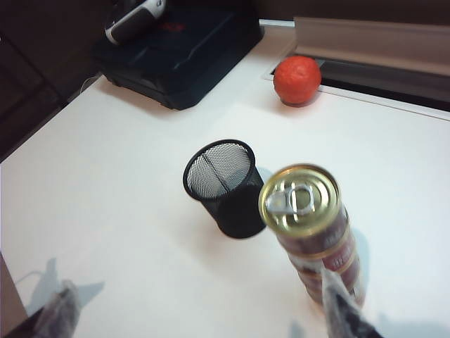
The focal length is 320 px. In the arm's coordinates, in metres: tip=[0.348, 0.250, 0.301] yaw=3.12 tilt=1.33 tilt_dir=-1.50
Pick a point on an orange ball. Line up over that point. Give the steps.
Orange ball: at (297, 80)
Spot straight below the gripper: below the image
Offset right in the image ≈ 0.040 m
Offset up in the image ≈ 0.394 m
Image right, in the arm's axes = (cos(yaw), sin(yaw)) = (cos(3.12), sin(3.12)) = (-1.000, 0.022)
Image up, in the arm's axes = (-sin(yaw), cos(yaw)) = (-0.022, -1.000)
Move = offset right × image right + offset up × image up = 0.040 × (-1.000, 0.022) + 0.394 × (-0.022, -1.000) = (-0.049, -0.393) m
New position = tip + move = (0.348, 0.250) + (-0.049, -0.393) = (0.299, -0.143) m
Distance to move = √((-0.049)² + (-0.393)²) = 0.396 m
Lined up already (within 0.02 m)? 0.396 ≥ 0.02, so no
